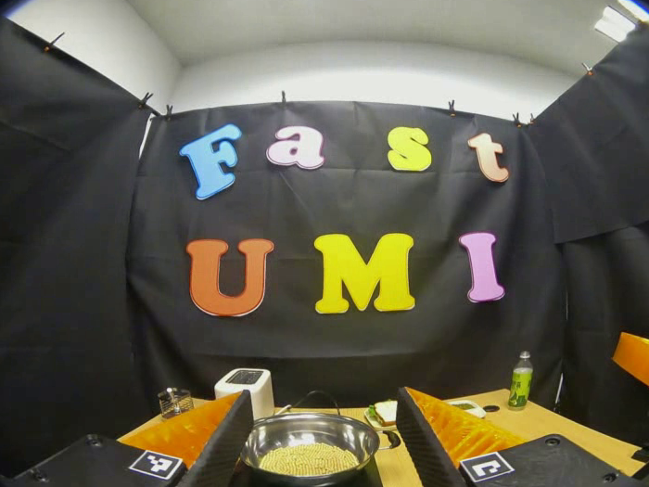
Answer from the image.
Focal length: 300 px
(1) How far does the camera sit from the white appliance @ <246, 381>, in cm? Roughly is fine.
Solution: 67
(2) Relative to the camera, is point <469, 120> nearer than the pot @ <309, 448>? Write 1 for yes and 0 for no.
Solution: 0
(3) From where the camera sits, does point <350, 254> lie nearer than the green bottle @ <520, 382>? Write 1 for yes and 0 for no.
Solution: 0
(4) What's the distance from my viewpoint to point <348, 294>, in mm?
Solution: 973
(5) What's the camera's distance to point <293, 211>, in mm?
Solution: 1051
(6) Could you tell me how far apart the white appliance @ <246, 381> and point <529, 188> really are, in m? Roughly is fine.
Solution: 1.31
